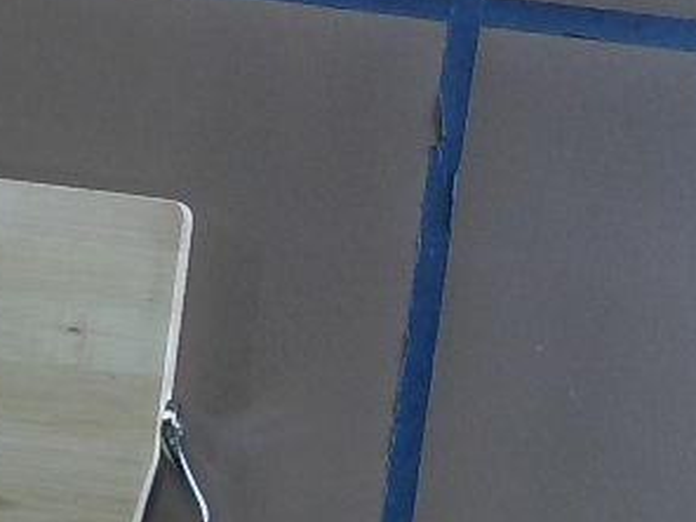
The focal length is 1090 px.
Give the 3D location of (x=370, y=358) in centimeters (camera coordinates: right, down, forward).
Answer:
(0.7, 3.2, 35.3)

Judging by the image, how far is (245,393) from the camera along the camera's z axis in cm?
35.2

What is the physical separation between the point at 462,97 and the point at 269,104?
2.48 inches

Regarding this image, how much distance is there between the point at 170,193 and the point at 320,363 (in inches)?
2.91

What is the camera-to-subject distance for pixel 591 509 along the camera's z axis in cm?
35.0

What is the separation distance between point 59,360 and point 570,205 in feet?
0.560

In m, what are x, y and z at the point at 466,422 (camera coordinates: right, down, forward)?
(0.039, 0.052, 0.352)

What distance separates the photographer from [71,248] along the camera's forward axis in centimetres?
34.4

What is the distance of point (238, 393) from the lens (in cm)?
35.2

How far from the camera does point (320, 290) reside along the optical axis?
35.4 cm

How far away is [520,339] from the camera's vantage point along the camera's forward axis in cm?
35.3

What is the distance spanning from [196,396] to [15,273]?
0.227 ft

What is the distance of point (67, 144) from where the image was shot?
0.357 m

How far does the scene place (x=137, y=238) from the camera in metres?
0.344

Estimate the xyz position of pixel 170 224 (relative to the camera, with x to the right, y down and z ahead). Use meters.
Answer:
(-0.056, -0.011, 0.344)

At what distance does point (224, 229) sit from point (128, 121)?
4.7 cm

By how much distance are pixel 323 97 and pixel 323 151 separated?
0.018m

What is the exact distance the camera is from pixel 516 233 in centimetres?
35.4
